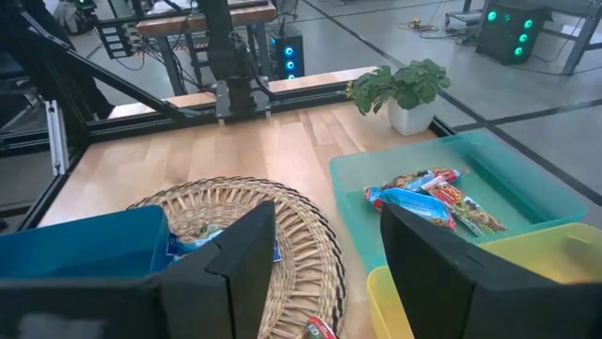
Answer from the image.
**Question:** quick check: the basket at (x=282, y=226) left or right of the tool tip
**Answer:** left

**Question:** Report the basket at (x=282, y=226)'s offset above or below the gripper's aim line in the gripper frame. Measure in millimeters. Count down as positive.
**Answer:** 174

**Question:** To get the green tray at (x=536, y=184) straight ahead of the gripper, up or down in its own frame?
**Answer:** down

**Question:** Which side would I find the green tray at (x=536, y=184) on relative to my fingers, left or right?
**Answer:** right

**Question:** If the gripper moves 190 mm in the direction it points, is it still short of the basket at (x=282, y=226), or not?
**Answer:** Yes

